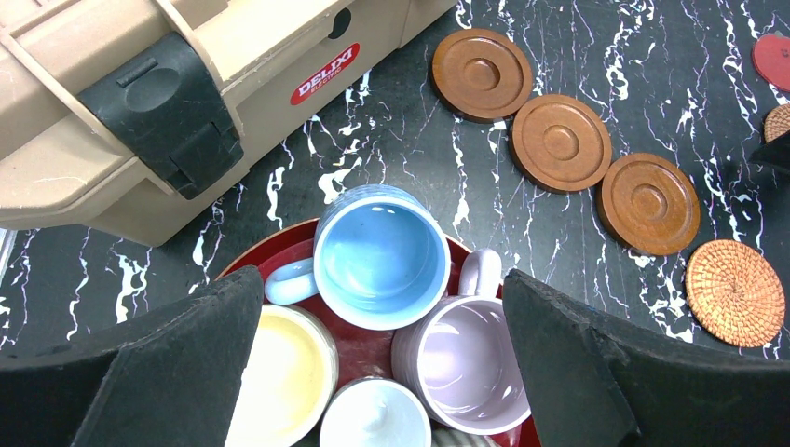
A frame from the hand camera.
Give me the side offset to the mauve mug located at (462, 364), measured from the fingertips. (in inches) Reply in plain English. I need to move sideways to line up with the mauve mug located at (462, 364), and the move is 2.5 in right.
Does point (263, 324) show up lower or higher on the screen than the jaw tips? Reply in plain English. Point (263, 324) is lower in the picture.
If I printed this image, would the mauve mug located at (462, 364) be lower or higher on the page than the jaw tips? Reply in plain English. In the image, the mauve mug located at (462, 364) appears lower than the jaw tips.
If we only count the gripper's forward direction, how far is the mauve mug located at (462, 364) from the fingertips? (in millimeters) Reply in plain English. Measured along the approach axis, the fingertips are short of the mauve mug located at (462, 364) by 44 mm.
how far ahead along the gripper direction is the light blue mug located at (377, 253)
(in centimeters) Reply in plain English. Measured along the approach axis, the fingertips are short of the light blue mug located at (377, 253) by 11.5 cm.
